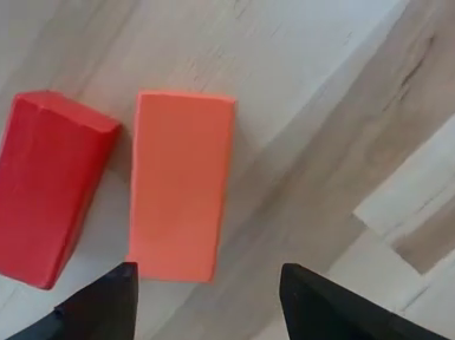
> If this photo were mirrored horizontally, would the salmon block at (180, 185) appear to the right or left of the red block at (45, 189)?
left
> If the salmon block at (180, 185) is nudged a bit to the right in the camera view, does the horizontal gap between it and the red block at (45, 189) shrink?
no
